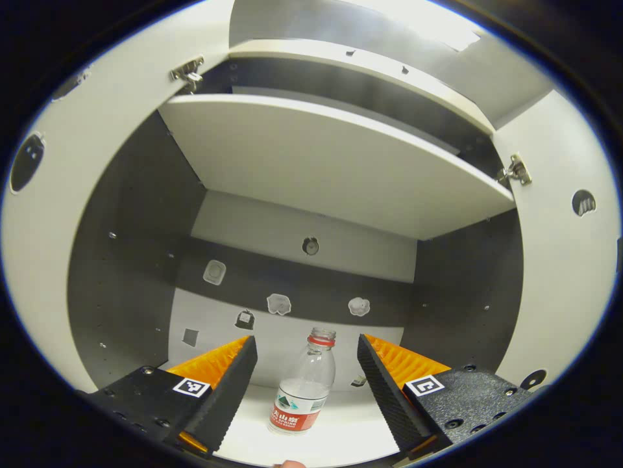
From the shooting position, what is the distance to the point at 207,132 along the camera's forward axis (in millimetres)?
201

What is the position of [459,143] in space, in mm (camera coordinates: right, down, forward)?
(277, -193, 278)

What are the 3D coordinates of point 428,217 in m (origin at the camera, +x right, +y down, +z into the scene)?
(0.202, -0.033, 0.317)

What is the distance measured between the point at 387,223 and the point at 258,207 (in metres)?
0.254

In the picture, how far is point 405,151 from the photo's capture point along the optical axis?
18.3 cm

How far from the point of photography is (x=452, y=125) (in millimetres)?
245

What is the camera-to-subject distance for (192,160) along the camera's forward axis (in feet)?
0.872

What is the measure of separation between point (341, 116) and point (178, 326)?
0.461m

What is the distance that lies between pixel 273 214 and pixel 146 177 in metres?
0.249

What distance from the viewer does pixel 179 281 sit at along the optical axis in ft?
1.078

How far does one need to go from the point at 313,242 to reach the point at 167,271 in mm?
278

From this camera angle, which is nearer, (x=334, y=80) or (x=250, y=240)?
(x=334, y=80)

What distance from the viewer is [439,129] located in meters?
0.267

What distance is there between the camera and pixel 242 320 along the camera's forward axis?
34.1 cm

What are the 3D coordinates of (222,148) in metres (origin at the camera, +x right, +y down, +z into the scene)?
(-0.116, -0.128, 0.234)

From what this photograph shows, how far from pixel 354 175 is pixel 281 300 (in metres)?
0.273

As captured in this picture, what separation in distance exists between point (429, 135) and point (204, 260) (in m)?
0.492

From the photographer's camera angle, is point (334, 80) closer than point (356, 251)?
Yes

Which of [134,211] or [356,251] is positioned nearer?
[134,211]

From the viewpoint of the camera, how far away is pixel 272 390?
308 mm

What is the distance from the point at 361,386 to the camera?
13.11 inches
